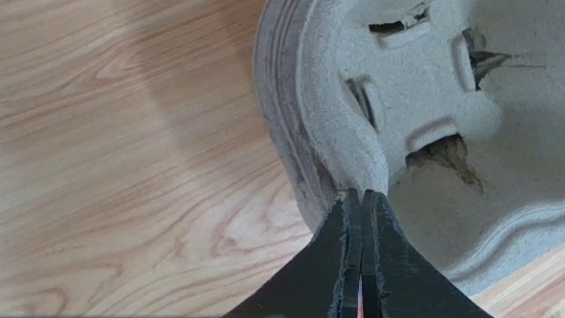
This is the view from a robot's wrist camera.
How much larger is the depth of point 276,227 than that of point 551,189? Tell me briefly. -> About 2.0 in.
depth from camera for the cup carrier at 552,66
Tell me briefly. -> Close to 7.3 in.
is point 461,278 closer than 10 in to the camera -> Yep.
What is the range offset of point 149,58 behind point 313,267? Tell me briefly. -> The gap is 4.2 in.
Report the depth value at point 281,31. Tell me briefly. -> About 6.1 in from the camera.
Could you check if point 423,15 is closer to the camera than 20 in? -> Yep.
